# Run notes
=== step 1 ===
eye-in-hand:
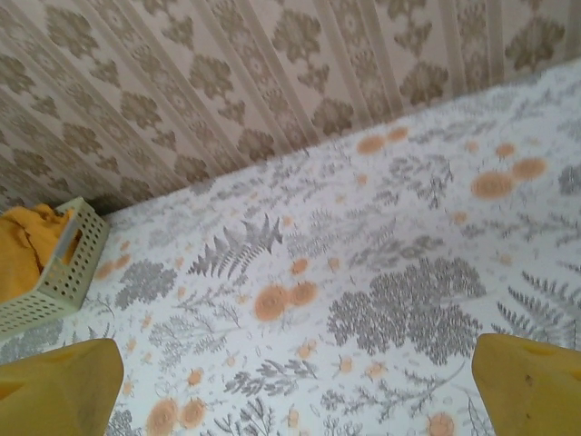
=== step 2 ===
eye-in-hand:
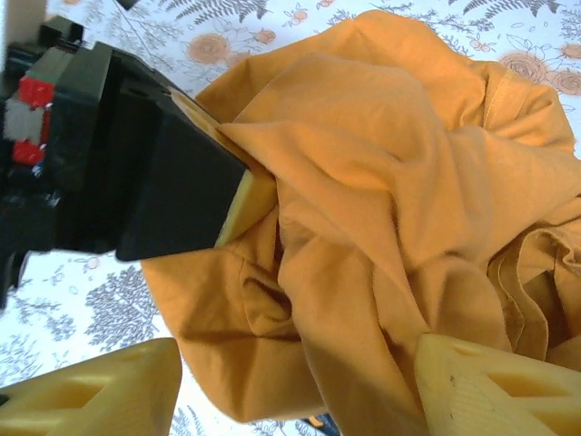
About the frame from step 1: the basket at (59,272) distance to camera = 56 cm
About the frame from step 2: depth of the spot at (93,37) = 35 cm
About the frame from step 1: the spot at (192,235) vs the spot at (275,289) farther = the spot at (192,235)
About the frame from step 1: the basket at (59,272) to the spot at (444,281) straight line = 56 cm
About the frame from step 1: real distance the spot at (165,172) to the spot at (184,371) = 39 cm
